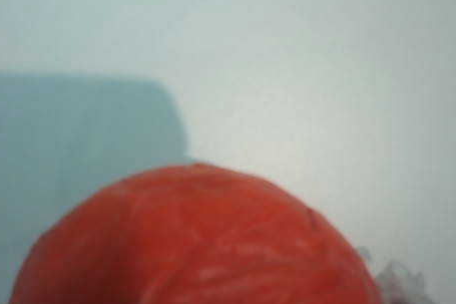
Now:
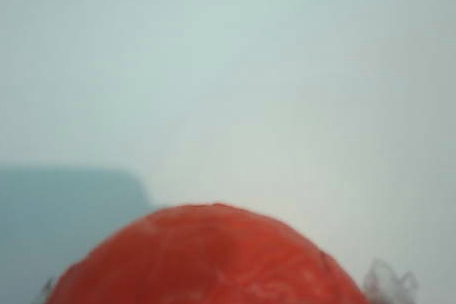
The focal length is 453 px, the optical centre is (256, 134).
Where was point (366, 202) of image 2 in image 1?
[401, 53]
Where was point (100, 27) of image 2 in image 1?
out of view
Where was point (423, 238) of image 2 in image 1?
out of view
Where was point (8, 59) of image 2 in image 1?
out of view
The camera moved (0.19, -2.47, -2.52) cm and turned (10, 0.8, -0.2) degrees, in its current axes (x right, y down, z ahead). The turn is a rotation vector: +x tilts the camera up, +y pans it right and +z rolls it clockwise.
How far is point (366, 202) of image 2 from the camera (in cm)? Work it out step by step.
Match in image 1: (401, 53)
Lens distortion: small
Corrected for the turn = (401, 53) rotated by (-10, -0.8, 0.2) degrees = (392, 134)
Parallax in y = 134 - 202 = -68 px
Pixels from centre = 134 - 134 = 0 px
Depth = (focal length * move down - pixels from centre * move ahead) / parallax = (453 * (-2.47) - 0 * (-2.52)) / (-68) = (-1118.91 - 0) / (-68) = -1118.91 / (-68) = 16.5 cm
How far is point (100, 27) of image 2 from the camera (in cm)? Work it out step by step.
Match in image 1: out of view, so can't triangulate
Depth ≈ 16.2 cm
